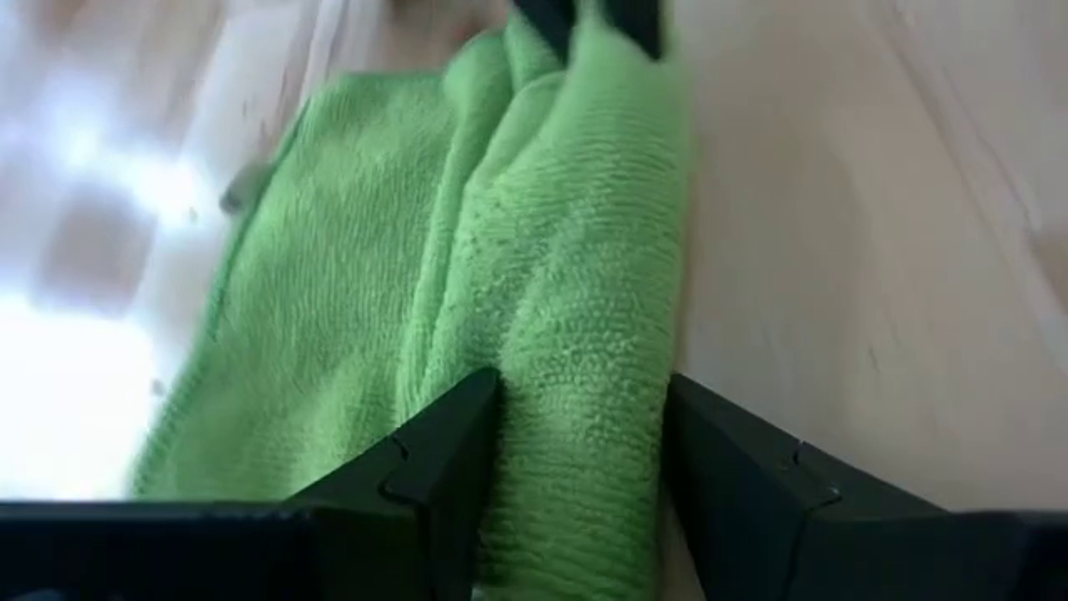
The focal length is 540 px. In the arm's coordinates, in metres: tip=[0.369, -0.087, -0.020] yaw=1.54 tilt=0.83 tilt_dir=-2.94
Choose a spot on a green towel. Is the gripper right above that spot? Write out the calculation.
Green towel: pixel (458, 244)
Going straight down, the gripper lands at: (588, 400)
Offset right in the image ≈ -0.026 m
Offset up in the image ≈ 0.034 m
Image right, in the arm's axes = (cos(yaw), sin(yaw)) = (cos(1.54), sin(1.54)) = (0.031, 1.000)
Image up, in the arm's axes = (-sin(yaw), cos(yaw)) = (-1.000, 0.031)
Move = offset right × image right + offset up × image up = -0.026 × (0.031, 1.000) + 0.034 × (-1.000, 0.031) = (-0.035, -0.025) m
Target = tip + move = (0.369, -0.087) + (-0.035, -0.025) = (0.334, -0.112) m
Length of the move = √((-0.035)² + (-0.025)²) = 0.043 m
Lined up (within 0.02 m)? 0.043 ≥ 0.02, so no
